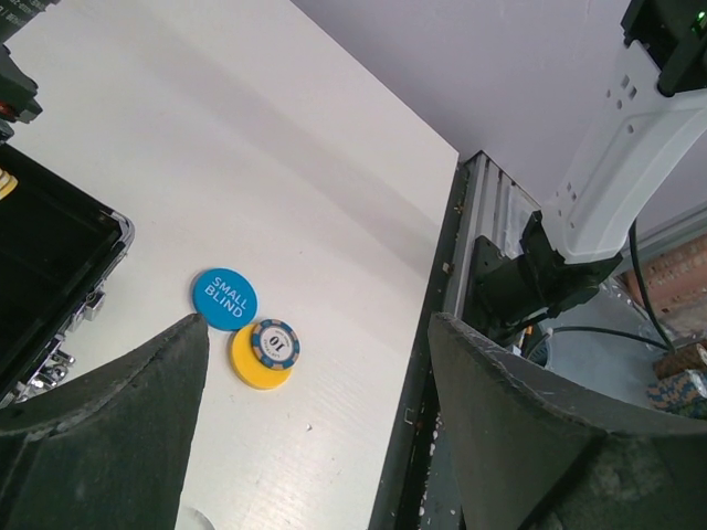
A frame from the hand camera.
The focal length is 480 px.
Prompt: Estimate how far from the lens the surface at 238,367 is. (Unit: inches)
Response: 12.9 inches

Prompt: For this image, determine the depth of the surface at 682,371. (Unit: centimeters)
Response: 72.4 centimeters

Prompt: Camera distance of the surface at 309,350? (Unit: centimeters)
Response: 37.9 centimeters

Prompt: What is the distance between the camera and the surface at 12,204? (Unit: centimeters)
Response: 26.4 centimeters

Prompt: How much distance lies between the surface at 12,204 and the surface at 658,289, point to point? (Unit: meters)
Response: 0.901 meters

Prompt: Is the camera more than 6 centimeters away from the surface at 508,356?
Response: yes

